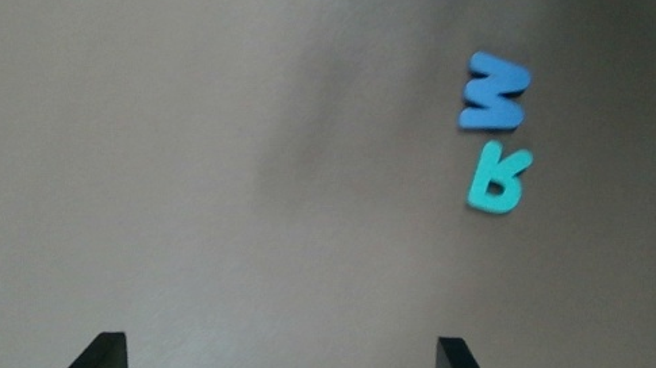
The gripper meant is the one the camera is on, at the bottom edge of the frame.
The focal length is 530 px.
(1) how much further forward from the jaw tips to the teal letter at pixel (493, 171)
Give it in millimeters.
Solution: Looks like 110 millimeters.
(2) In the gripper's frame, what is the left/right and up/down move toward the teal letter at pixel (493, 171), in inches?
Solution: Move 4.0 inches to the right and 1.9 inches up.
